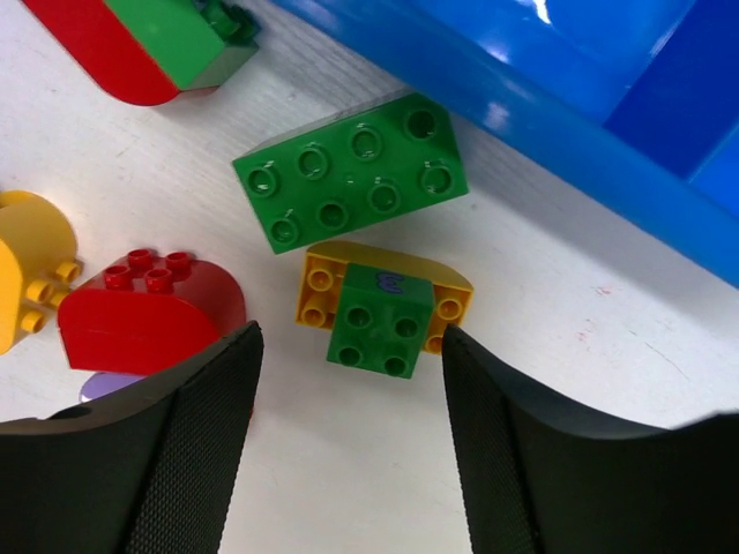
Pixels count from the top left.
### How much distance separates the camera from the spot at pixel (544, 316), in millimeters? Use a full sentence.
The depth of the spot at pixel (544, 316) is 190mm.

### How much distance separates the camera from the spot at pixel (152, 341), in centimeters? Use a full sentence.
The range from the camera to the spot at pixel (152, 341) is 17.1cm.

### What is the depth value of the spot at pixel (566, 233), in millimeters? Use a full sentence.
The depth of the spot at pixel (566, 233) is 173mm.

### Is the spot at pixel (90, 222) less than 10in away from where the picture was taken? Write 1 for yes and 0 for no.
1

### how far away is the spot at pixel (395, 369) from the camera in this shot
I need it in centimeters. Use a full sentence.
The estimated depth of the spot at pixel (395, 369) from the camera is 16.0cm.

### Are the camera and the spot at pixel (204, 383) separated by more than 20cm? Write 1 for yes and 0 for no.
0

